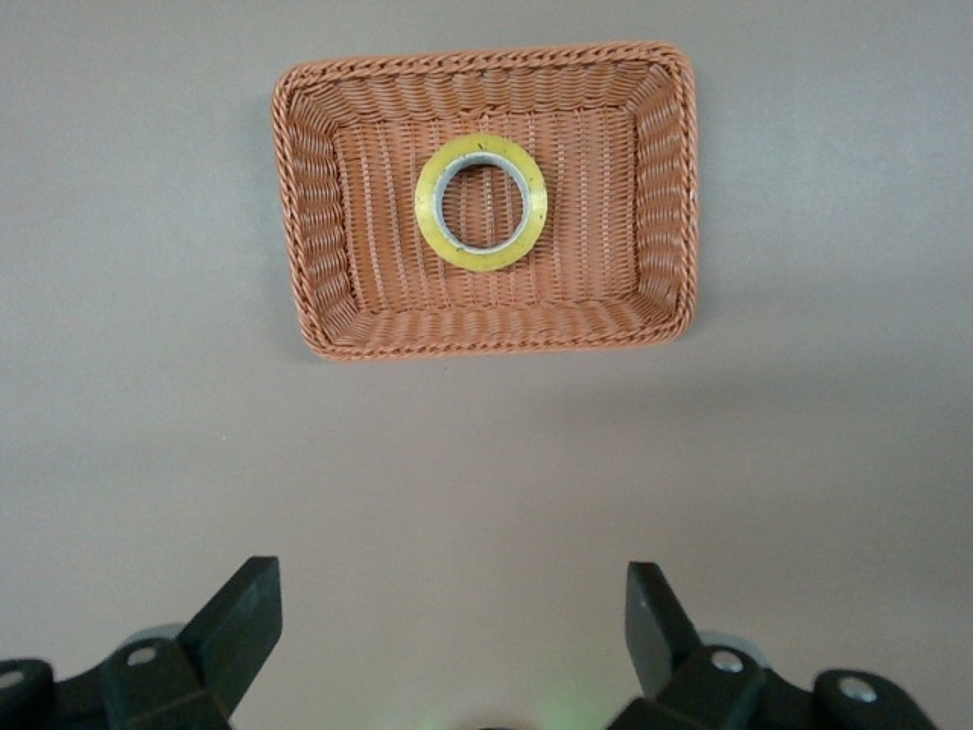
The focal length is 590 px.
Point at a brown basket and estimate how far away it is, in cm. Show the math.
Location: (602, 114)
Edges: (284, 213), (695, 190)
Apparent size = sqrt((695 - 284)^2 + (213 - 190)^2) = 412 px
Actual size ≈ 34.5 cm
Distance = focal length * actual size / apparent size = 590 * 34.5 / 412 = 49.4 cm
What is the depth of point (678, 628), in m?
0.117
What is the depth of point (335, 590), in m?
0.639
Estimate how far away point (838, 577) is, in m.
0.633
